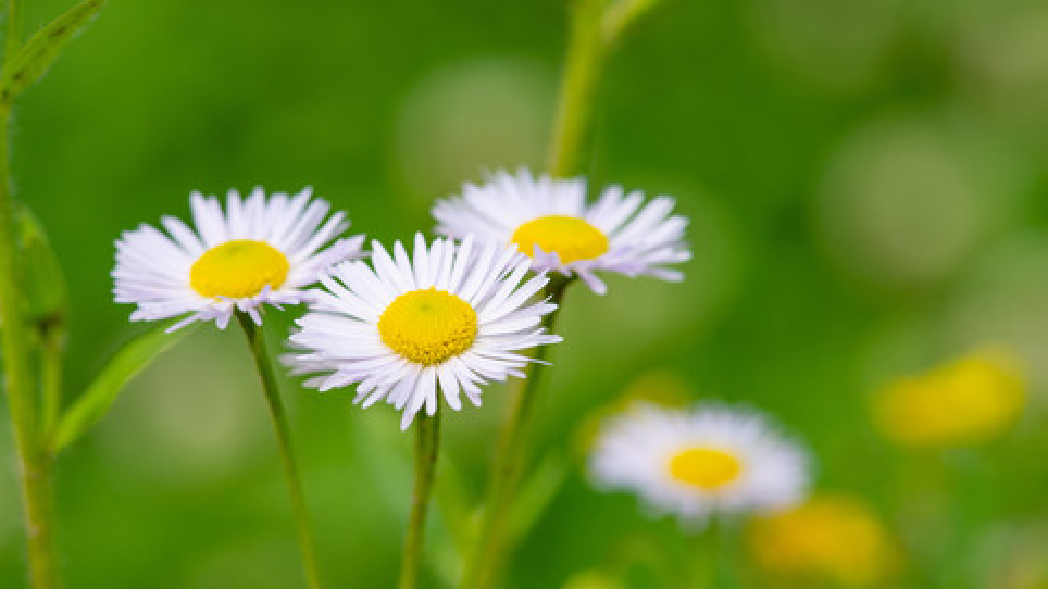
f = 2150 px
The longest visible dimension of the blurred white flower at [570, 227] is 2.0 cm.
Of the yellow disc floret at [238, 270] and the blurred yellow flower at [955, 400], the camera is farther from the blurred yellow flower.
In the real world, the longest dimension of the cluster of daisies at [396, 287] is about 4.2 cm.
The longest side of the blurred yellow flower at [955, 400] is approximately 2.0 cm.
